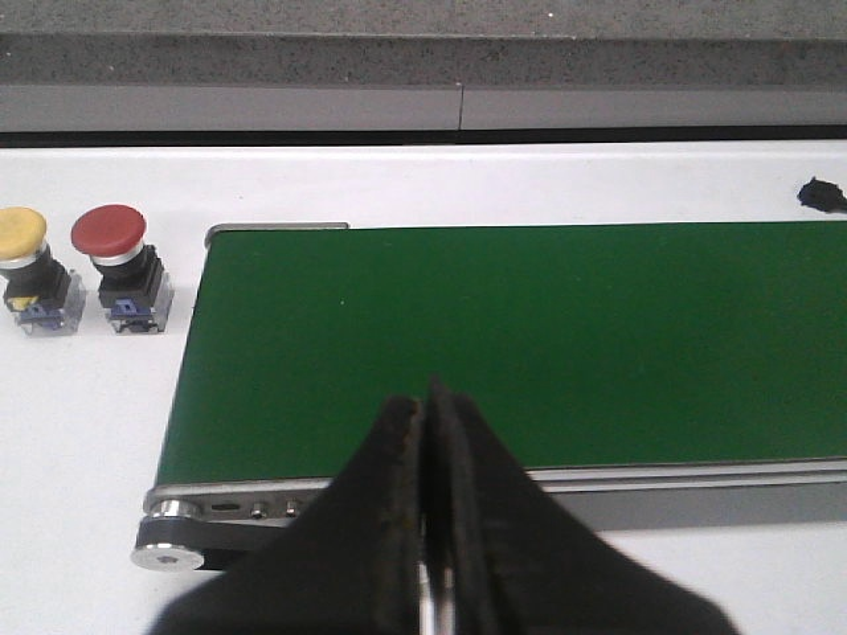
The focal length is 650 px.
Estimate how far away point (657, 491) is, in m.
0.296
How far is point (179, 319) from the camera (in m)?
0.409
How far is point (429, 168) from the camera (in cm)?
51.6
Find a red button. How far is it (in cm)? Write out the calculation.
Location: (107, 230)
Edge pixels: (72, 230), (144, 230)
Size in pixels = 144 - 72 = 72 px
Real size ~ 3.7 cm
Depth = focal length * real size / size in pixels = 650 * 3.7 / 72 = 33.4 cm
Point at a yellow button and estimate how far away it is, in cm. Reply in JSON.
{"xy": [21, 224], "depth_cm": 35.4}
